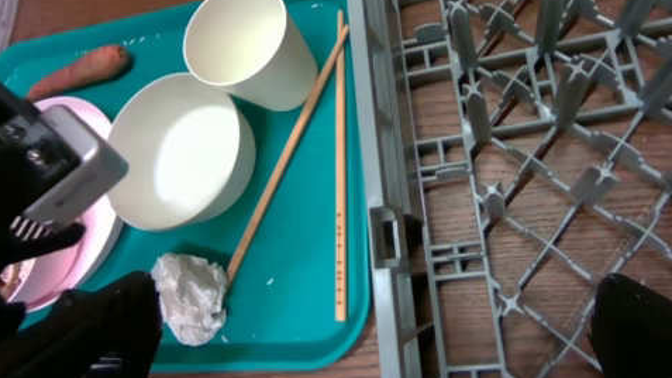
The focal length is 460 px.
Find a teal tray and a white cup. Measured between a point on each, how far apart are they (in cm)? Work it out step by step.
Teal tray: at (283, 333), depth ≈ 32.0 cm
White cup: at (248, 55), depth ≈ 34.6 cm
Difference across the image ≈ 20.1 cm
Depth difference = 34.6 - 32.0 = 2.6 cm
Straight-line distance = sqrt(difference across the image^2 + depth difference^2) = sqrt(20.1^2 + 2.6^2) = 20.3 cm
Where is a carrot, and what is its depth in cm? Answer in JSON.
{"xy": [99, 66], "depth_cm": 41.4}
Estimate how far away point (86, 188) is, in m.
0.203
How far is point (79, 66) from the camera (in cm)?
41.8
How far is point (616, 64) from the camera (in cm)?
29.3
